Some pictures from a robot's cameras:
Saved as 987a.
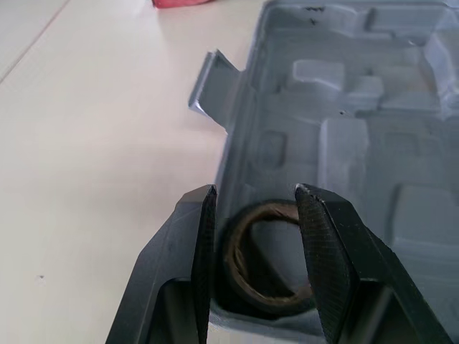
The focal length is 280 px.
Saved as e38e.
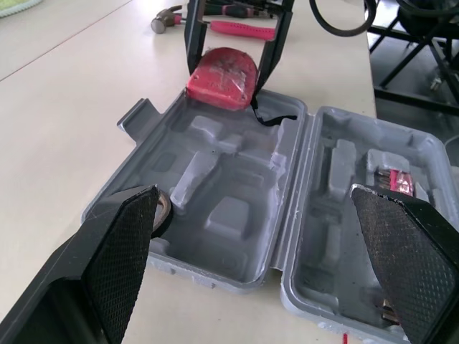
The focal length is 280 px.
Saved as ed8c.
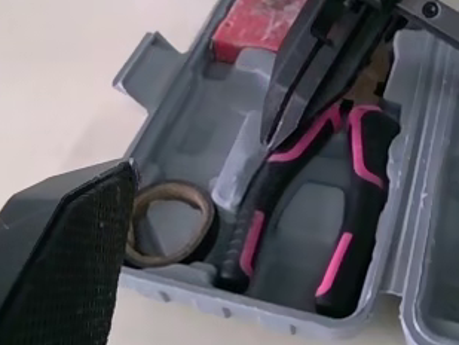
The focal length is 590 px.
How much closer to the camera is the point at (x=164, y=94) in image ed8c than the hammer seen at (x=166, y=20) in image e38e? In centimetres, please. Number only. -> 12.1
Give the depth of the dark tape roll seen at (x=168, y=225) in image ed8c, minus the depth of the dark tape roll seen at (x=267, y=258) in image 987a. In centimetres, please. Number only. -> 14.5
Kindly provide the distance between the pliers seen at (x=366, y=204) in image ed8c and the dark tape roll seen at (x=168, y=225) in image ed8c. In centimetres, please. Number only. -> 8.3
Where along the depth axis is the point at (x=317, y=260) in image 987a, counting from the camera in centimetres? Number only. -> 7.9
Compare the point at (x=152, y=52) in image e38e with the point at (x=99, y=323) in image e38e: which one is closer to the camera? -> point at (x=99, y=323) in image e38e
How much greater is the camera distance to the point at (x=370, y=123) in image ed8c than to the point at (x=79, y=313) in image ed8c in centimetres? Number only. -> 17.8
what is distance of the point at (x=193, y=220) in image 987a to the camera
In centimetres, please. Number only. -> 7.3
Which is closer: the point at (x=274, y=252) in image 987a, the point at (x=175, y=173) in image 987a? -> point at (x=274, y=252) in image 987a
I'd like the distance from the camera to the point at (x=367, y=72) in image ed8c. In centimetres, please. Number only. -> 27.7
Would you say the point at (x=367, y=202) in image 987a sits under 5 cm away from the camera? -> no
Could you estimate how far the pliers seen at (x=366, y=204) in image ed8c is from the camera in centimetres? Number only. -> 23.5
